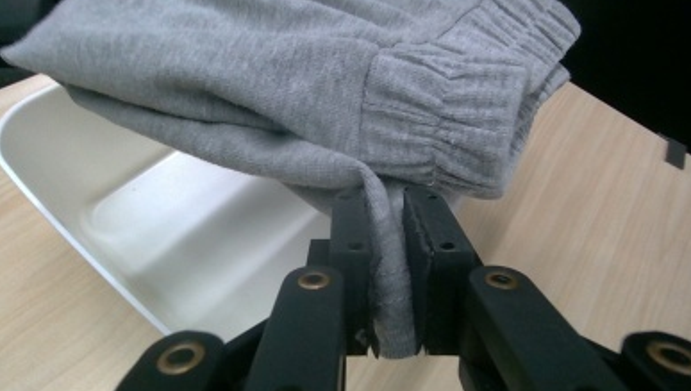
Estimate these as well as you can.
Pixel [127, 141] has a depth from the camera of 0.288 meters.
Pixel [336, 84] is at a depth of 0.120 meters.
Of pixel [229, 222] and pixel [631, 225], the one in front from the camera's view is pixel [229, 222].
